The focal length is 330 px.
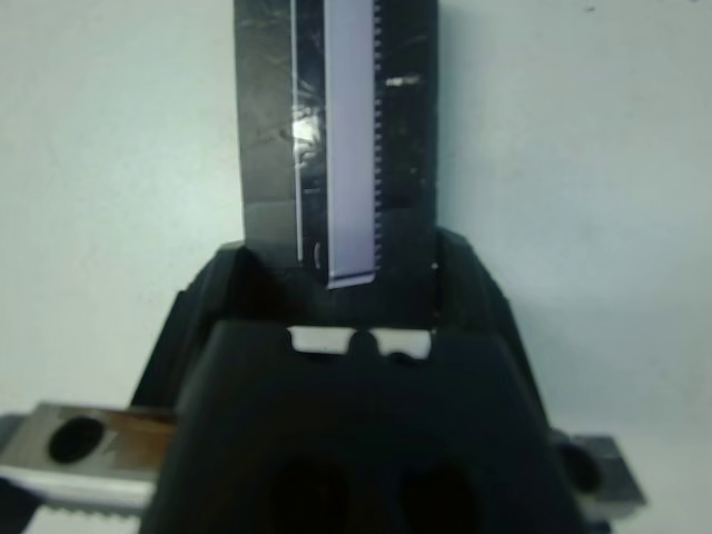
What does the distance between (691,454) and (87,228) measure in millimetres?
239

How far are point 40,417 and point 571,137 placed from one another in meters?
0.15

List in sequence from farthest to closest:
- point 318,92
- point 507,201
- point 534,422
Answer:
point 507,201
point 318,92
point 534,422

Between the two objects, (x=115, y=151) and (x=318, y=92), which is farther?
(x=115, y=151)

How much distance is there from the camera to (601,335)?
0.355 ft

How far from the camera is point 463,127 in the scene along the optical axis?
113mm

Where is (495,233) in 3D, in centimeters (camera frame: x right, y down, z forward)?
(5.3, -1.2, 11.2)

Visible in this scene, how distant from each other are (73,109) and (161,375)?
13.6 centimetres

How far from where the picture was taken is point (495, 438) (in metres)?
0.04

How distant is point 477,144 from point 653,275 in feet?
0.23

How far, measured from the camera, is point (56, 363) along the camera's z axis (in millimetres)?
139

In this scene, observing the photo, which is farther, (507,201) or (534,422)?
(507,201)

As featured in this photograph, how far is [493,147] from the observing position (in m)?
0.11

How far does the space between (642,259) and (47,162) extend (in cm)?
22.9

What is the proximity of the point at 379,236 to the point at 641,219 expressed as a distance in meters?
0.09

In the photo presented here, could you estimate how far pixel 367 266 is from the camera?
0.09 metres

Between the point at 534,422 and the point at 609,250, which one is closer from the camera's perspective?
the point at 534,422

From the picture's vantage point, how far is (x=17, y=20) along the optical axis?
0.451 ft

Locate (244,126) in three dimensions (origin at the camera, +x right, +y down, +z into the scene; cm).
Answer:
(-2.8, -4.1, 9.5)

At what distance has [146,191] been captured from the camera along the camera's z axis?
13.0cm

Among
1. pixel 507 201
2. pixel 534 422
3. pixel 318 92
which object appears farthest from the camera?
pixel 507 201

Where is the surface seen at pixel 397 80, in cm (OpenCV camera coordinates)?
(1.5, -5.0, 8.8)

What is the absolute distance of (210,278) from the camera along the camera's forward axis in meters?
0.08
